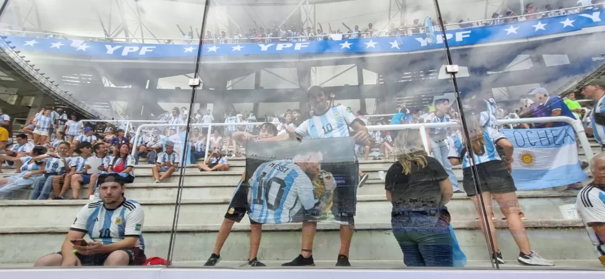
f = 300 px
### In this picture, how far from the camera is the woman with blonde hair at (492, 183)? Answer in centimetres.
278.7

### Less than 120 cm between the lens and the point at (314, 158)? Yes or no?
no

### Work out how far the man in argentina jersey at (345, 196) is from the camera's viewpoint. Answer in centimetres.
284.4

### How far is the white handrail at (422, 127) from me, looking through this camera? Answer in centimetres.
298.0

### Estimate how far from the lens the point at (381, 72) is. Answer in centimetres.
328.4

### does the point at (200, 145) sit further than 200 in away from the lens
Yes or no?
no

